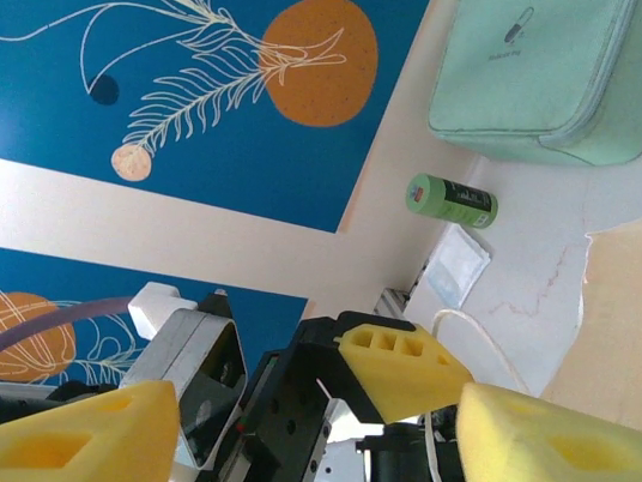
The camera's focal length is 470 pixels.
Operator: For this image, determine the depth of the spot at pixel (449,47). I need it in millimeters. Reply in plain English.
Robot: The z-distance from the camera to the spot at pixel (449,47) is 602 millimeters.
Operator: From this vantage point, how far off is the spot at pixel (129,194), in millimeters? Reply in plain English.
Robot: The camera is separated from the spot at pixel (129,194) by 618 millimeters.
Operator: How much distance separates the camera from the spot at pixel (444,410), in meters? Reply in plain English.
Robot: In camera coordinates, the spot at pixel (444,410) has a depth of 0.591 meters.
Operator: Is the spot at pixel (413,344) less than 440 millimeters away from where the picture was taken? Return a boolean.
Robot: True
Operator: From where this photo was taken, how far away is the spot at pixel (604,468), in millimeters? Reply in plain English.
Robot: The camera is separated from the spot at pixel (604,468) by 72 millimeters.
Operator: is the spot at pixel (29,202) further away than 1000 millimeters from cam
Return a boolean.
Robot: False
